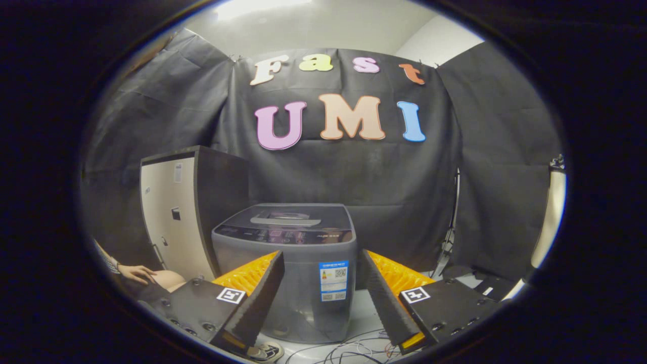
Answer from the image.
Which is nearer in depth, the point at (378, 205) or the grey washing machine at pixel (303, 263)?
The grey washing machine at pixel (303, 263), by the look of it.

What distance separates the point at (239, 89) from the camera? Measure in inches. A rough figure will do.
It's 31 inches away.

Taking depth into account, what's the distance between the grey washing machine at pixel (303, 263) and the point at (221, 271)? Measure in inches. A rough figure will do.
Around 10 inches.

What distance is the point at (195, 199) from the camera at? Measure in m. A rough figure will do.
Roughly 0.30 meters.

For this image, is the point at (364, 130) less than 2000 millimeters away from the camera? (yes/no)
yes

